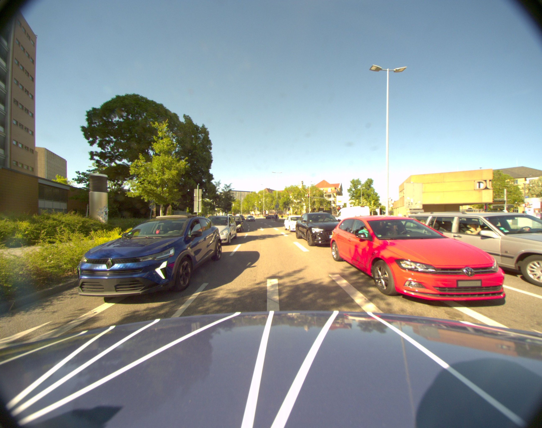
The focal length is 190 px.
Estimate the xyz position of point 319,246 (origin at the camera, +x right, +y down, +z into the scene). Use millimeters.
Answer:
(2081, 1358, 8382)

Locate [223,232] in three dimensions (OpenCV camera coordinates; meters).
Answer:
(-2.55, 0.85, 10.00)

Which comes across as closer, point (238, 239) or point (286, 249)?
point (286, 249)

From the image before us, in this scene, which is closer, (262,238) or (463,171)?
(262,238)

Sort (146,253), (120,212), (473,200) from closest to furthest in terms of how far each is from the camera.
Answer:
(146,253)
(473,200)
(120,212)

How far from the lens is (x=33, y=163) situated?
3771cm

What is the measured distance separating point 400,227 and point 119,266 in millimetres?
5689

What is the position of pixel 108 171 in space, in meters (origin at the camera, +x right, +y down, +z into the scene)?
(-24.99, -6.76, 29.08)

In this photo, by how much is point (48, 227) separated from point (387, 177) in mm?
20733

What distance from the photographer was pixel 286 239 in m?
12.5

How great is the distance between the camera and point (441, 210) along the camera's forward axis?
31.4 metres

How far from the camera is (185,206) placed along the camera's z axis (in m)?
34.7

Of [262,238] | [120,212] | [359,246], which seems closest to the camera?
[359,246]

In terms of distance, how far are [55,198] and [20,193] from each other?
5.62 m

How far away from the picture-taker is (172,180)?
926 cm

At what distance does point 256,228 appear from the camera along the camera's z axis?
24.1m

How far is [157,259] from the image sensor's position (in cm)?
345

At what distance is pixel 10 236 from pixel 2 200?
9722 mm

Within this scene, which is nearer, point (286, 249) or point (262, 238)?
point (286, 249)

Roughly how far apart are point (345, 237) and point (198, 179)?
3317 centimetres

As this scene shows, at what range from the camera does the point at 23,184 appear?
15.9 metres

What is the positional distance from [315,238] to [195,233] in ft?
16.2

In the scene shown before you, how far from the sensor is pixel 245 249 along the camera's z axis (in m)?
9.50
